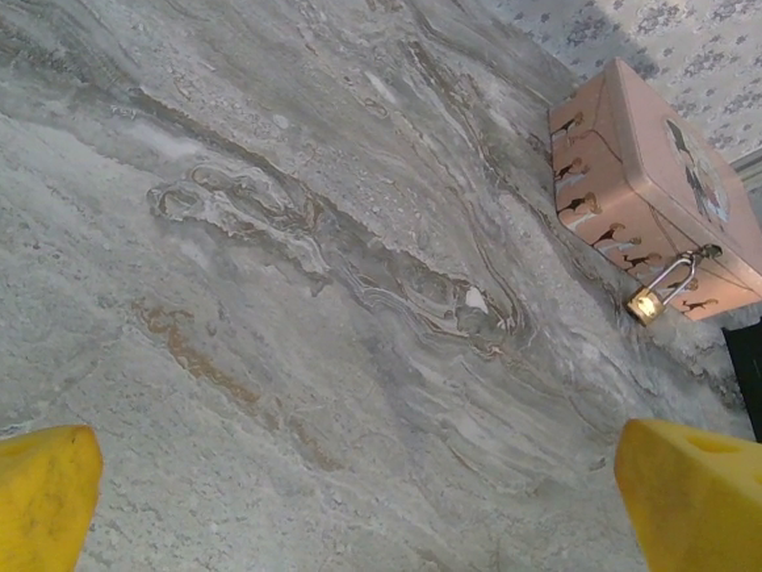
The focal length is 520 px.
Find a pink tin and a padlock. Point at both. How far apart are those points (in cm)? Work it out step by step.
Pink tin: pixel (657, 178), depth ≈ 42.6 cm
Padlock: pixel (648, 301), depth ≈ 46.0 cm
Offset in the image plane ≈ 10.7 cm
Depth offset = 46.0 − 42.6 = 3.4 cm
Straight-line distance = √(offset in the image plane² + depth offset²) = √(10.7² + 3.4²) = 11.2 cm
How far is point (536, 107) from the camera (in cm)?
53.1
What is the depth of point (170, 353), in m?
0.217
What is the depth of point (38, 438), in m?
0.084
